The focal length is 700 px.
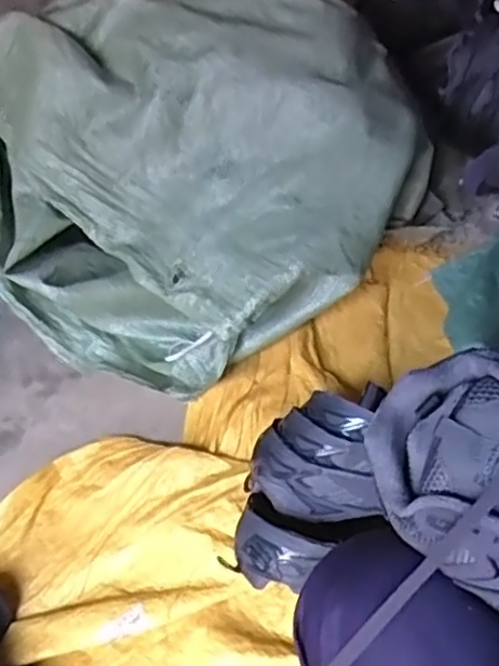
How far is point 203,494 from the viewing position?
35.74 inches

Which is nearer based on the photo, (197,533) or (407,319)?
(197,533)

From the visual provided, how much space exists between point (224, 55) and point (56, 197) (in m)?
0.292

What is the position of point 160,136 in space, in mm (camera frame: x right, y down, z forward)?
(-116, -260, 928)

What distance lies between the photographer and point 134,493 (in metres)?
0.933

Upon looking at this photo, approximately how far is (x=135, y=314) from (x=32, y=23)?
401 mm

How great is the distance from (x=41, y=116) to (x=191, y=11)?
23.9cm

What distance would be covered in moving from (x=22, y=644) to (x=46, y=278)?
0.429 metres

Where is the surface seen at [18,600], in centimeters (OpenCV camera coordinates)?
(-27.3, 31.9, 88.7)

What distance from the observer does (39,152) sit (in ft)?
3.070

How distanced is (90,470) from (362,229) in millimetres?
487

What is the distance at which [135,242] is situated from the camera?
0.960m

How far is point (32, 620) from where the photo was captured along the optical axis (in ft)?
2.864

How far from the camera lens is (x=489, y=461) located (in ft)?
1.101

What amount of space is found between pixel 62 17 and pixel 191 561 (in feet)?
2.310

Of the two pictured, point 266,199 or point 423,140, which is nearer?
point 266,199

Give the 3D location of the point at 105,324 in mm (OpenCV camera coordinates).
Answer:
(-214, -14, 1079)

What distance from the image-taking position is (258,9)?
2.987 ft

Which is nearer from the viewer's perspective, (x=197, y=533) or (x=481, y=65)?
(x=197, y=533)

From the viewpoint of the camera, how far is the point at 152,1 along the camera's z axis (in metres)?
0.912

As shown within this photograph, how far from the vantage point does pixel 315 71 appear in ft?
2.989
